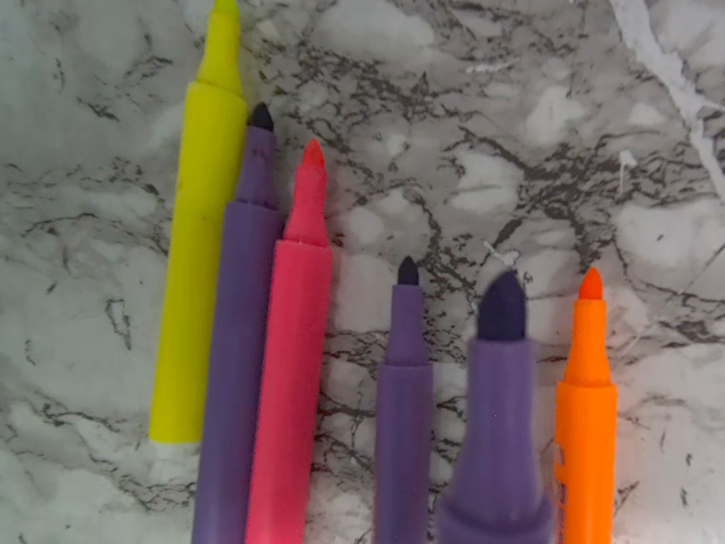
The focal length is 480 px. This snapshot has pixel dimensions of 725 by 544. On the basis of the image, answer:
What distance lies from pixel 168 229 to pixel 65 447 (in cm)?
8.0

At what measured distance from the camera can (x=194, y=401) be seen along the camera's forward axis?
0.494 feet

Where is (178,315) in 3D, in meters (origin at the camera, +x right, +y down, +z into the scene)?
(-0.048, 0.013, 0.151)

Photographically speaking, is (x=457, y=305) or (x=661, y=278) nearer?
(x=661, y=278)

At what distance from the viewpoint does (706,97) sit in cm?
10.5

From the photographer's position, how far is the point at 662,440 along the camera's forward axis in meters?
0.10

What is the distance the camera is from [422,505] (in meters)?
0.12

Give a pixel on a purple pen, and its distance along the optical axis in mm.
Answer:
(498, 467), 51 mm

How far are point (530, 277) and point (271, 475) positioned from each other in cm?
8.8

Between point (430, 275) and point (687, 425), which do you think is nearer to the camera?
point (687, 425)

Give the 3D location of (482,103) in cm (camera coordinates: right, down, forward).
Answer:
(3.3, -4.2, 12.9)

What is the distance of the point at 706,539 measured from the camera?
0.10m

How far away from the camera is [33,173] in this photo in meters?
0.19

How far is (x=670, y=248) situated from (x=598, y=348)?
3.1cm

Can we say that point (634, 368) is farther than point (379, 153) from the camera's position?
No

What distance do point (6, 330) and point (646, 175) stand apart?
21.1 centimetres

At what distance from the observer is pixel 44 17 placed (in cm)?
19.3

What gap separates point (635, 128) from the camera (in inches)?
4.40
